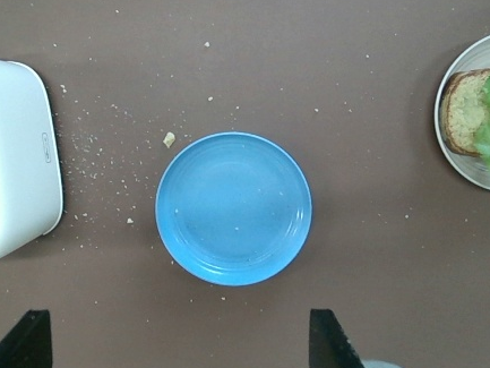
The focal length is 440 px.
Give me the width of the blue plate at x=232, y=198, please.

19.6 cm

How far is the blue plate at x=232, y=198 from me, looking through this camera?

57.1 cm

